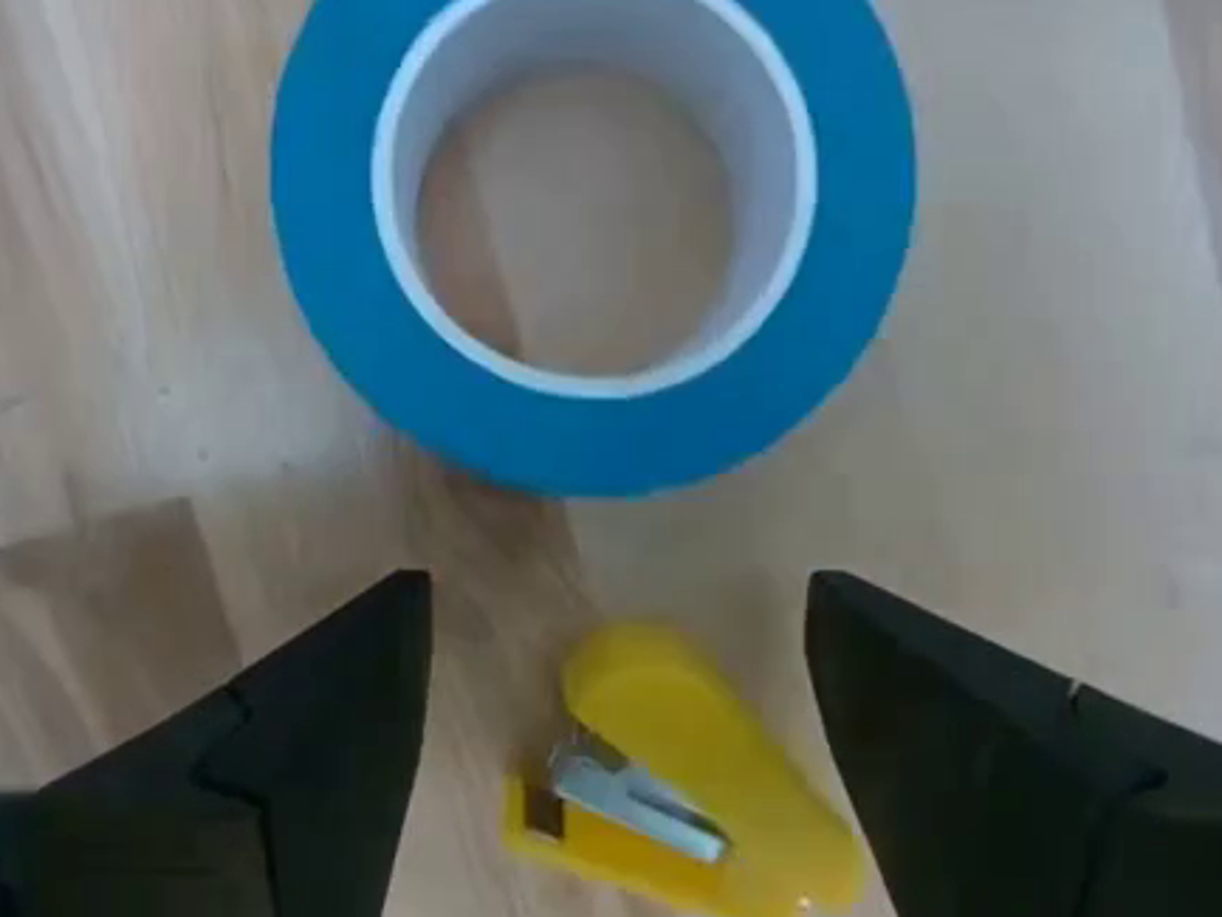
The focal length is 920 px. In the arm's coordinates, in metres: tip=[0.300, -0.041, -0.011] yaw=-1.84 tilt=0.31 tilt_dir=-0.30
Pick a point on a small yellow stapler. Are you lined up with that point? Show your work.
Small yellow stapler: pixel (678, 791)
Spot straight below the gripper: (626, 608)
Offset right in the image ≈ 0.005 m
Offset up in the image ≈ -0.019 m
Image right, in the arm's axes = (cos(yaw), sin(yaw)) = (cos(-1.84), sin(-1.84)) = (-0.266, -0.964)
Image up, in the arm's axes = (-sin(yaw), cos(yaw)) = (0.964, -0.266)
Move = offset right * image right + offset up * image up = 0.005 * (-0.266, -0.964) + (-0.019) * (0.964, -0.266) = (-0.020, 0.000) m
New position = tip + move = (0.300, -0.041) + (-0.020, 0.000) = (0.280, -0.041) m
Distance to move = sqrt((-0.020)^2 + 0.000^2) = 0.02000 m
Lined up (within 0.02 m)? 0.02000 >= 0.02, so no
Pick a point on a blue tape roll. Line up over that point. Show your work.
Blue tape roll: pixel (594, 201)
Spot straight below the gripper: (626, 608)
Offset right in the image ≈ -0.004 m
Offset up in the image ≈ 0.048 m
Image right, in the arm's axes = (cos(yaw), sin(yaw)) = (cos(-1.84), sin(-1.84)) = (-0.266, -0.964)
Image up, in the arm's axes = (-sin(yaw), cos(yaw)) = (0.964, -0.266)
Move = offset right * image right + offset up * image up = -0.004 * (-0.266, -0.964) + 0.048 * (0.964, -0.266) = (0.047, -0.009) m
New position = tip + move = (0.300, -0.041) + (0.047, -0.009) = (0.347, -0.050) m
Distance to move = sqrt(0.047^2 + (-0.009)^2) = 0.048 m
Already lined up (within 0.02 m)? 0.048 >= 0.02, so no
